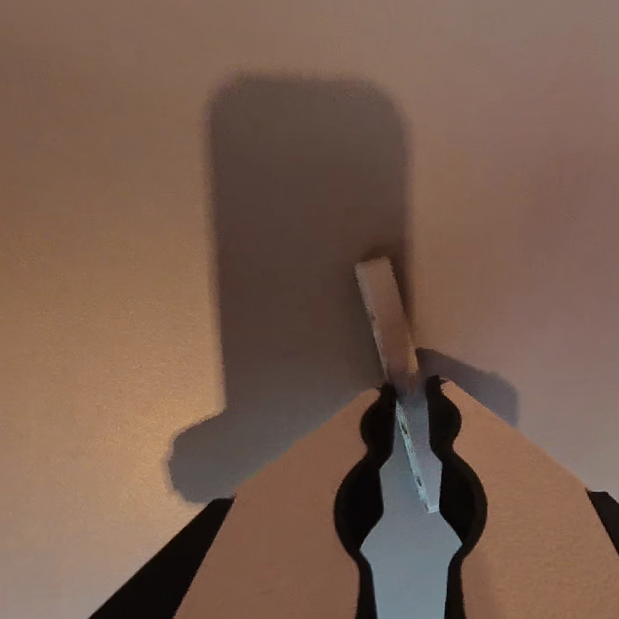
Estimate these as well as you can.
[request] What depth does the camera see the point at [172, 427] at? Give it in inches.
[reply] 5.8 in
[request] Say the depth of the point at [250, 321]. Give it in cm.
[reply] 15.1 cm
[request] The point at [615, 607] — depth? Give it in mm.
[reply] 62 mm
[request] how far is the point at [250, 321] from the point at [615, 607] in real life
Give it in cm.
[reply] 10.9 cm
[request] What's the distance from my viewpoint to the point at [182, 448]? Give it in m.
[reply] 0.148 m
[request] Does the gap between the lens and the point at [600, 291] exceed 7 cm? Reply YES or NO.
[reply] YES
